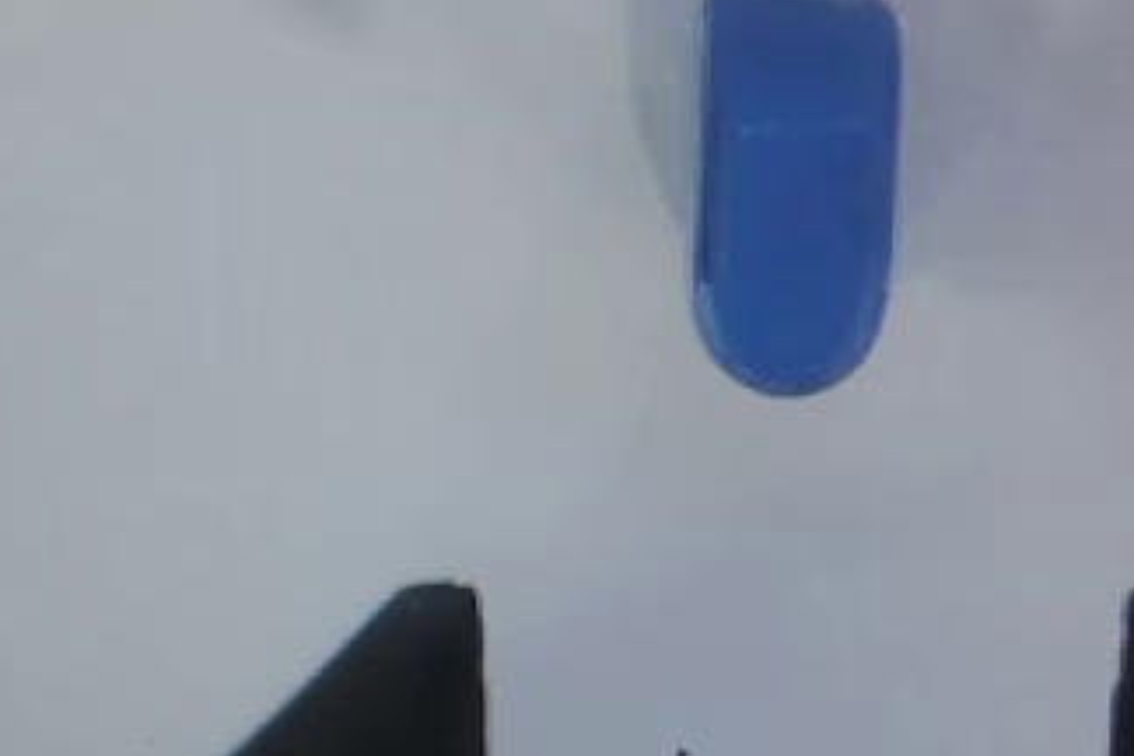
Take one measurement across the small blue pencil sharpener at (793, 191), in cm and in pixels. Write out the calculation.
Actual size ~ 1.8 cm
Endpoints: (701, 188), (893, 196)
Size in the image = sqrt((893 - 701)**2 + (196 - 188)**2) = 192 px
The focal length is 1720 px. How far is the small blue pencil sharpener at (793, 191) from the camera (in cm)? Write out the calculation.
Depth = focal length * actual size / size in the image = 1720 * 1.8 / 192 = 16.1 cm
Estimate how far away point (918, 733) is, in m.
0.22
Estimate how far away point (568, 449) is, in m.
0.20
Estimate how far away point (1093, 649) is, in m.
0.22
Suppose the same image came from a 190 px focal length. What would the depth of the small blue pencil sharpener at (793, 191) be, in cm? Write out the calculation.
Depth = focal length * actual size / size in the image = 190 * 1.8 / 192 = 1.8 cm
